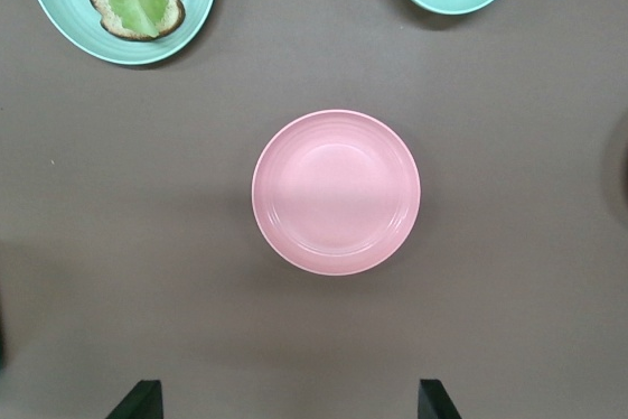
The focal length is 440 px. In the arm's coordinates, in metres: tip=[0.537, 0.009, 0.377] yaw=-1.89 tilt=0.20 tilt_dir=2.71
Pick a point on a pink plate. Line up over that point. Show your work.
Pink plate: at (336, 184)
Going straight down, the gripper lands at: (317, 187)
Offset right in the picture: about 0.023 m
Offset up in the picture: about 0.003 m
Picture right, in the arm's axes = (cos(yaw), sin(yaw)) = (cos(-1.89), sin(-1.89)) = (-0.314, -0.949)
Picture up, in the arm's axes = (-sin(yaw), cos(yaw)) = (0.949, -0.314)
Move = offset right * picture right + offset up * picture up = 0.023 * (-0.314, -0.949) + 0.003 * (0.949, -0.314) = (-0.004, -0.023) m
Goal = tip + move = (0.537, 0.009) + (-0.004, -0.023) = (0.533, -0.014) m
Length of the move = sqrt((-0.004)^2 + (-0.023)^2) = 0.023 m
Lined up before moving (within 0.02 m)? 0.023 >= 0.02, so no
